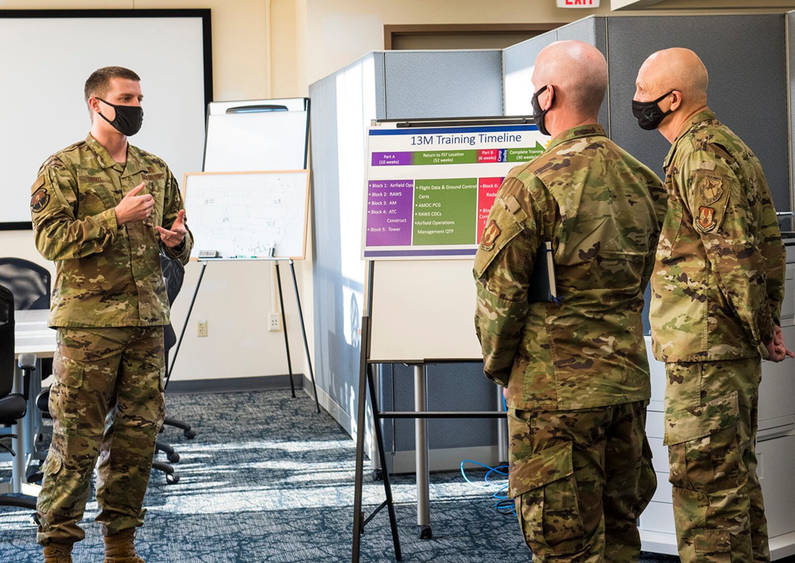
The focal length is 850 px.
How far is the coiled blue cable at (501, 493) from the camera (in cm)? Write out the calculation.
Edge pixels: (461, 461), (516, 513)
Real size ≈ 33.1 cm
Size in the image = √((516 − 461)² + (513 − 461)²) = 76 px
Distance from the camera = focal length × real size / size in the image = 850 × 33.1 / 76 = 370.2 cm
